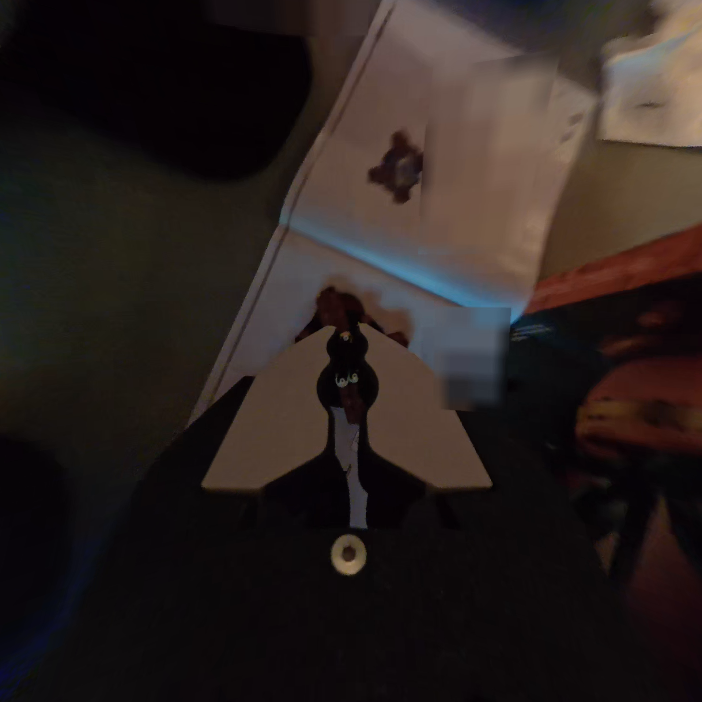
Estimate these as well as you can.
Need the closer of pixel (641, 252) and pixel (104, 271) to the camera.
pixel (641, 252)
Need the closer of pixel (27, 671) and pixel (586, 423) to the camera.
pixel (586, 423)
Need the closer of pixel (177, 169) and pixel (315, 396) to the camera.
pixel (315, 396)
Let me know the depth of pixel (266, 73). [mm]
190 mm
Measure how far pixel (177, 169) and pixel (266, 73) are from each other. [mm]
84 mm
Using depth, how far is pixel (27, 671) from pixel (104, 271) (mm)?
238 mm
Pixel (641, 252) is how far from pixel (315, 396) (mm)?
161 mm
